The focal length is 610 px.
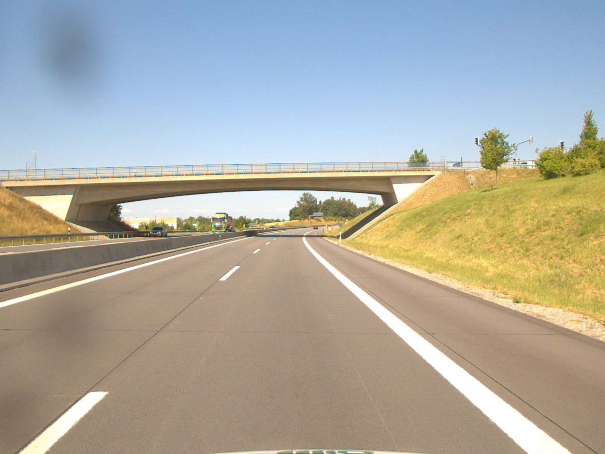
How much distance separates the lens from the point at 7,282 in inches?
554

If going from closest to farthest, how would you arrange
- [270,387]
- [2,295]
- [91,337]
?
[270,387] → [91,337] → [2,295]

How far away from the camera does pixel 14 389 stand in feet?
18.6

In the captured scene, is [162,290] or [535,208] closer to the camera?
[162,290]

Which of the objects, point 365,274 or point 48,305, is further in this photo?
point 365,274

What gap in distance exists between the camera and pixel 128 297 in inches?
502

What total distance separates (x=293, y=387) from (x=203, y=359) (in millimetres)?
1566

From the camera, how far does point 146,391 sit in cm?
556

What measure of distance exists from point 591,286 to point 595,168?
76.4 ft

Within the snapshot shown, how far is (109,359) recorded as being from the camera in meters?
6.91

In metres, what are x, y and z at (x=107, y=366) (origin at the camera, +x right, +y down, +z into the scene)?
(-2.12, 1.43, 6.59)

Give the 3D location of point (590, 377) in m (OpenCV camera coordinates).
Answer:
(3.00, 1.50, 6.42)

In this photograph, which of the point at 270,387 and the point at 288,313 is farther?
the point at 288,313

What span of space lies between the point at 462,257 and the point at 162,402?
2685cm

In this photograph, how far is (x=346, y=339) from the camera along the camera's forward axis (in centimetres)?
831

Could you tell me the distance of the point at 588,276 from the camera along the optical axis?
18.0 meters

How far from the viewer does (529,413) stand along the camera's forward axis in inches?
201

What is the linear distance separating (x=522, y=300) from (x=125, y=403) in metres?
10.3

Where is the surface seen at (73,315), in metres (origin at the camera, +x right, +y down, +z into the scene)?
(-3.80, 1.41, 10.09)

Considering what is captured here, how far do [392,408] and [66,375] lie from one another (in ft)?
10.8

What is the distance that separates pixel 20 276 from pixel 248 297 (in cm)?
596

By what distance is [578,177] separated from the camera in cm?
3582

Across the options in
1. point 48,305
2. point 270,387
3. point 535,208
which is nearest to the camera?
point 270,387
